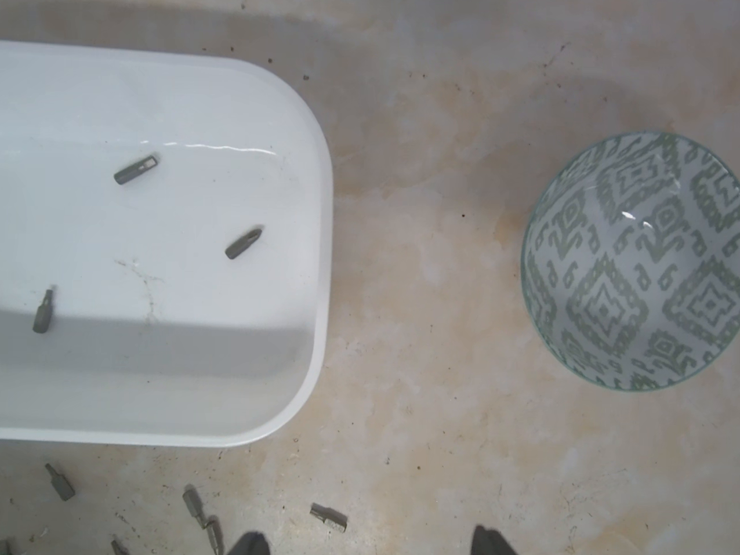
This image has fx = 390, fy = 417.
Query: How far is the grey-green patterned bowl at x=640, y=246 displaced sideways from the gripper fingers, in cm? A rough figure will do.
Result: 16 centimeters right.
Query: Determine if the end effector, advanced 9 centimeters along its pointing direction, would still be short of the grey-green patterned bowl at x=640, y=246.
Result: Yep.
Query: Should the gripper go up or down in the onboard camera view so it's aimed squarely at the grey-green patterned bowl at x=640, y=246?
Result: Up.
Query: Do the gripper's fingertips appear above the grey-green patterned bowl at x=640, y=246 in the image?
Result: Nope.
